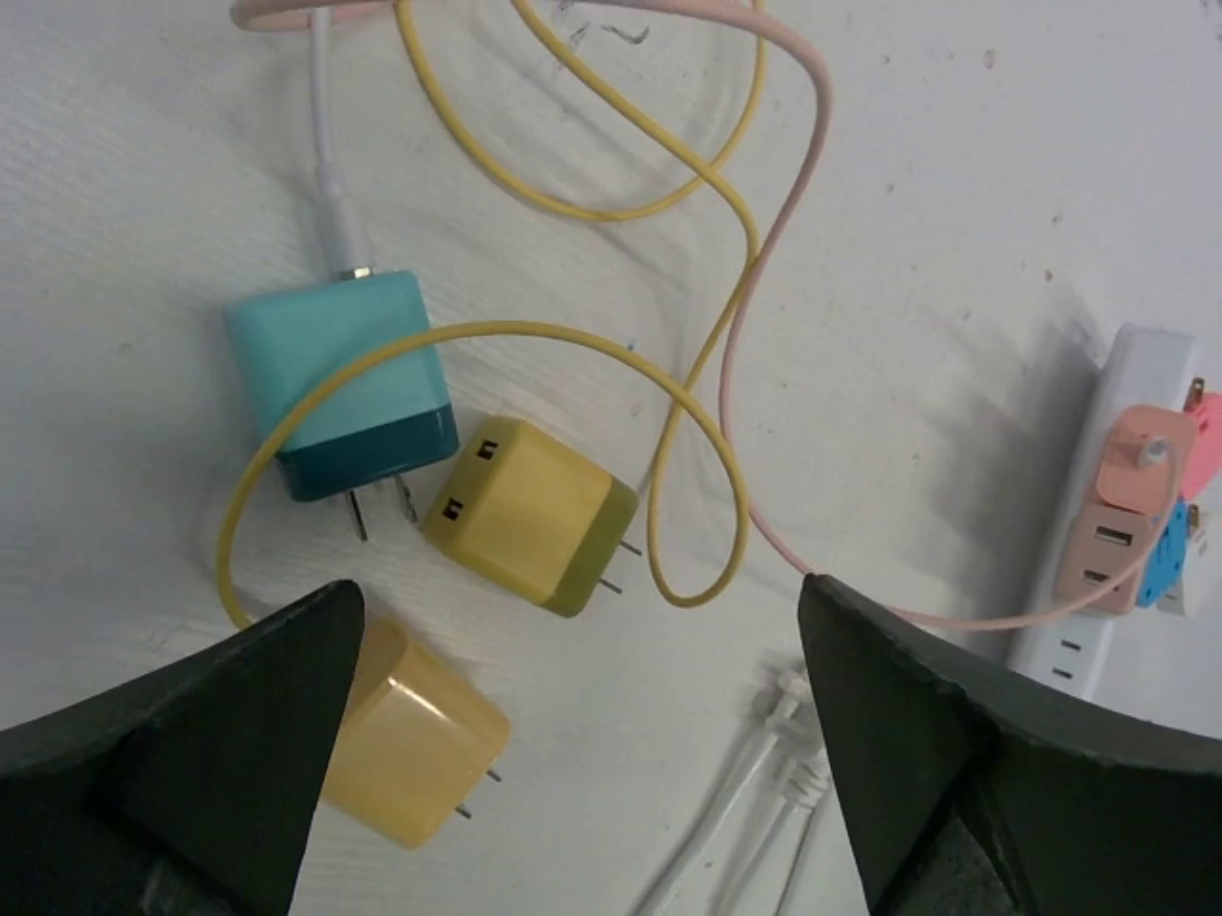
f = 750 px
### If this were one lens of a stereo pair, which would show the larger disparity between left and right images: the pink plug at pixel column 1127, row 500 or the teal plug at pixel column 356, row 415?
Options: the pink plug | the teal plug
the teal plug

### Answer true or false: the olive plug at pixel column 529, row 512 is to the right of the pink plug at pixel column 1127, row 500.
Options: false | true
false

### If the olive plug at pixel column 529, row 512 were slid straight toward the pink plug at pixel column 1127, row 500, would it move right or left across the image?
Options: left | right
right

